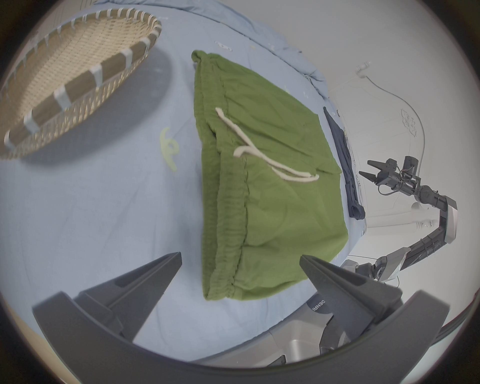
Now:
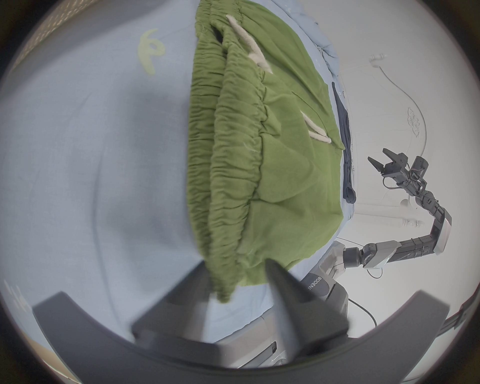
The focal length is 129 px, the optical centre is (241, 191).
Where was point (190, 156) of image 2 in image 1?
[206, 223]
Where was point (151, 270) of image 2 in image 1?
[186, 289]
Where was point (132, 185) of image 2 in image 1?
[175, 241]
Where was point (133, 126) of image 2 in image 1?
[171, 208]
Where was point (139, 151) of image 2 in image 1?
[177, 222]
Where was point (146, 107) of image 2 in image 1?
[176, 195]
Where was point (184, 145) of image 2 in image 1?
[202, 215]
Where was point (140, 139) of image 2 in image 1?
[177, 215]
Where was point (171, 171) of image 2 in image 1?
[196, 231]
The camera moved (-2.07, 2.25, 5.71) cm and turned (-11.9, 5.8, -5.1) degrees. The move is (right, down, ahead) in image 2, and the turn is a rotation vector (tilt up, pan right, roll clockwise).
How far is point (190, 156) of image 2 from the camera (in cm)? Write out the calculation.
Match in image 1: (206, 223)
Lens distortion: small
With the camera's turn undone = (206, 223) rotated by (11.9, -5.8, 5.1) degrees = (191, 192)
Shift in y = 192 − 156 = 36 px
Pixels from centre = 192 − 191 = 1 px
Depth = (focal length × move down − pixels from centre × move ahead) ÷ shift = (129 × 2.25 − 1 × 5.71) ÷ 36 = (290.25 − 5.71) ÷ 36 = 284.54 ÷ 36 = 7.9 cm
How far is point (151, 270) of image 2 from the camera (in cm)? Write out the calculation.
Match in image 1: (186, 289)
Lens distortion: too large to triangulate
Depth ≈ 6.3 cm
